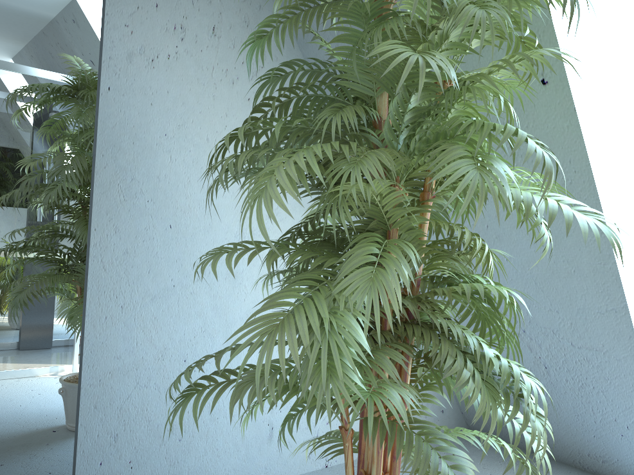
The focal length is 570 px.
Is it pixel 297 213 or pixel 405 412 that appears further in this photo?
pixel 297 213

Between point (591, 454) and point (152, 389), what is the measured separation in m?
2.07

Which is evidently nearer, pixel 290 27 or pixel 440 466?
pixel 290 27

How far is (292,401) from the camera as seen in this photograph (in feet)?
8.31

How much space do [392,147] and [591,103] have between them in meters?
0.94

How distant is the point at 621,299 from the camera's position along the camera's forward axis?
208 cm

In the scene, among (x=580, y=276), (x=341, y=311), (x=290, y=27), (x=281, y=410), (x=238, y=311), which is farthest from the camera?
(x=281, y=410)

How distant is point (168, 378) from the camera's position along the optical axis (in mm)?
2159

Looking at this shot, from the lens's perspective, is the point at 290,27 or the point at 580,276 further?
the point at 580,276

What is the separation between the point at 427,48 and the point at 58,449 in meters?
1.73

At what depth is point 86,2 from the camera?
6.37 feet

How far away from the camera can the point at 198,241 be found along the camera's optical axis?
2.22 meters

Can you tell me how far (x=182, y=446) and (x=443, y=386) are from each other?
1582 millimetres

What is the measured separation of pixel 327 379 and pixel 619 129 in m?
1.57

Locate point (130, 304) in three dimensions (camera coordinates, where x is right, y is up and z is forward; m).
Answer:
(-0.67, -0.24, 2.06)

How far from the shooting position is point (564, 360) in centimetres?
247

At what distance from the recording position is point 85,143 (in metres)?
1.96

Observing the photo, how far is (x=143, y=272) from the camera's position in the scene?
2.08 m

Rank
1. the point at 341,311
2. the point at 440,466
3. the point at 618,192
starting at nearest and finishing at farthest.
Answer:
1. the point at 341,311
2. the point at 618,192
3. the point at 440,466

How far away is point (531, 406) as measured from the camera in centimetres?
121

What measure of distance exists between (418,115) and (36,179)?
4.18 ft

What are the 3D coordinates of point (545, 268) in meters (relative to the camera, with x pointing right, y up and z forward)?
(0.90, -0.12, 2.25)

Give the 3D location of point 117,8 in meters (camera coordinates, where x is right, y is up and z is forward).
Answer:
(-0.69, 0.80, 1.99)
